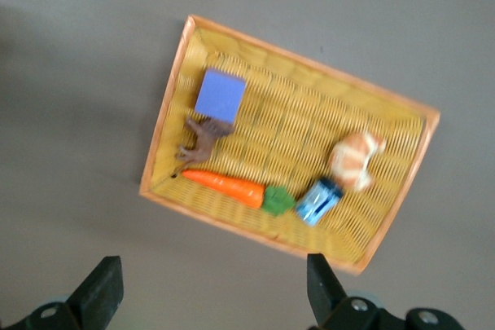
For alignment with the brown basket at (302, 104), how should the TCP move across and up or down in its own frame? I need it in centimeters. In the tool frame, pointing the fingers straight at the brown basket at (302, 104) calls for a shift of 12.2 cm right and 8.4 cm up.
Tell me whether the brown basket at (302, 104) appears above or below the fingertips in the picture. In the picture, the brown basket at (302, 104) is above the fingertips.
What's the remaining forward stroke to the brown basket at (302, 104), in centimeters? To be level with the brown basket at (302, 104), the gripper must still advance 36.1 cm.
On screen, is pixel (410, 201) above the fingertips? Yes.
